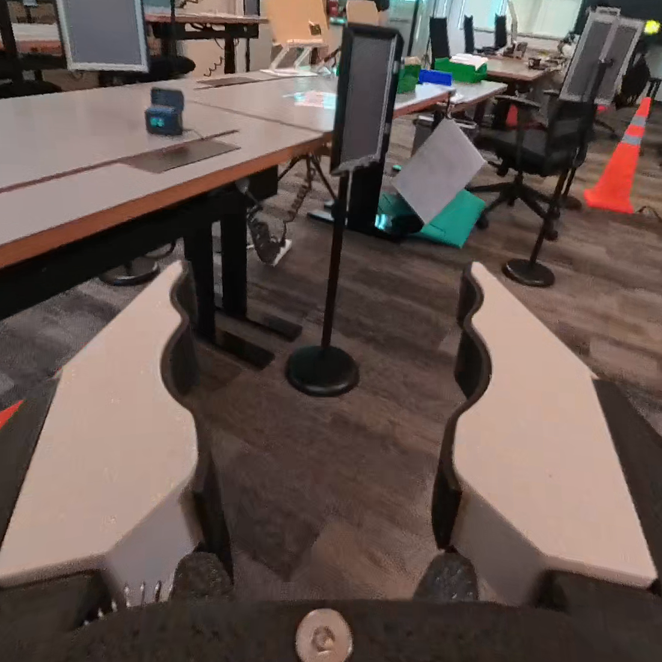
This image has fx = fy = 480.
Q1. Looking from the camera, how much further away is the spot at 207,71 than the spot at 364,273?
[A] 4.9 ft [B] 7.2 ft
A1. B

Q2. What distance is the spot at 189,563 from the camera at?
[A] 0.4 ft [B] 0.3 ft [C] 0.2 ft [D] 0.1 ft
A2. C

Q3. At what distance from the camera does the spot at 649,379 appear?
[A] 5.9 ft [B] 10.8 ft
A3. A

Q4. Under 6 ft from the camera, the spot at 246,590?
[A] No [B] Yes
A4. B

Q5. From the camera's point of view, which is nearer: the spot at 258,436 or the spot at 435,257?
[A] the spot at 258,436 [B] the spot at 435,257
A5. A

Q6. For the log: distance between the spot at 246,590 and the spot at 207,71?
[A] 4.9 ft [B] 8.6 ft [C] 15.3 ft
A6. C

